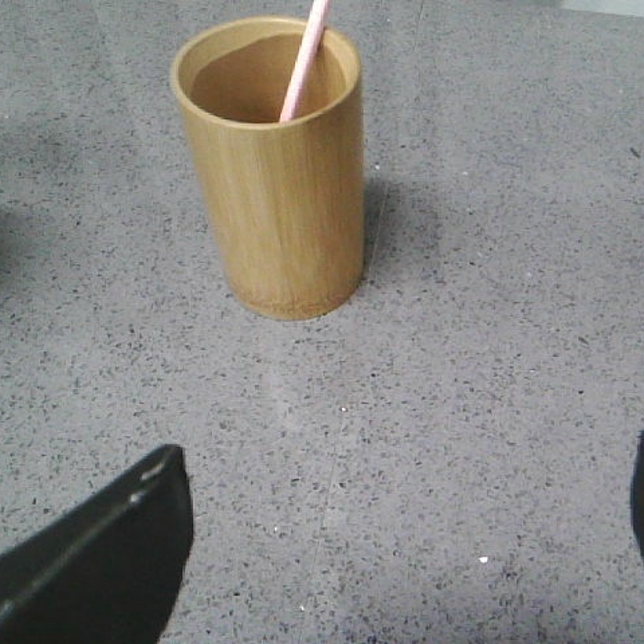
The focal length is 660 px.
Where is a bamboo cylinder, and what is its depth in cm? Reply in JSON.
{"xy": [282, 184], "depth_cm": 27.9}
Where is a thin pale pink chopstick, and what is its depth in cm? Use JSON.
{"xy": [318, 26], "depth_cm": 29.7}
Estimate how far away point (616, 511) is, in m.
0.30
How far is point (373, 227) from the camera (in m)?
0.41
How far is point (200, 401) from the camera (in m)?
0.33
